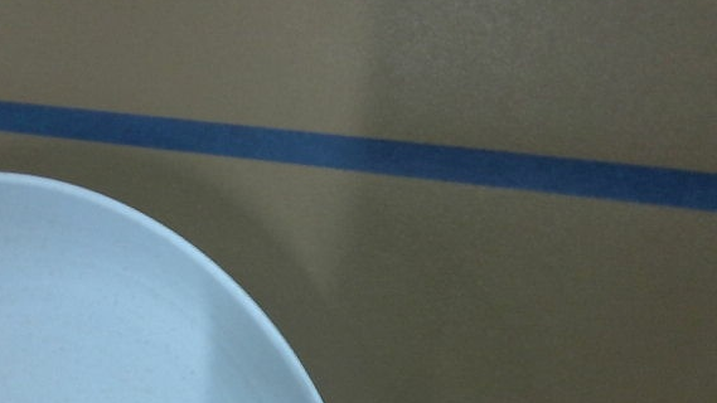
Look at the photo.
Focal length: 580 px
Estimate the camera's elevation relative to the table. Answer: 17.1 cm
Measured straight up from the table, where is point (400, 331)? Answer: 0.0 cm
